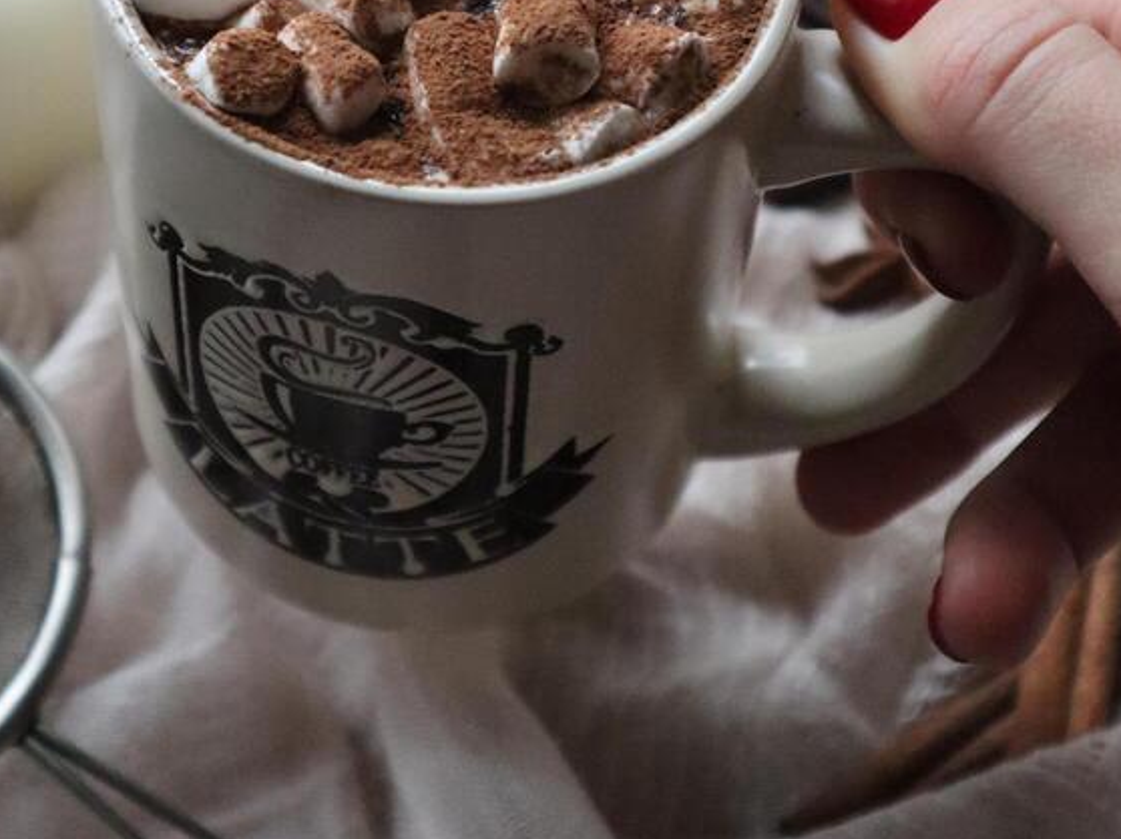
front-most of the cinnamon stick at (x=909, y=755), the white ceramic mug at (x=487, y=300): white ceramic mug
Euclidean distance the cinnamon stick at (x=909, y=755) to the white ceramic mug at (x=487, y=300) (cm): 13.1
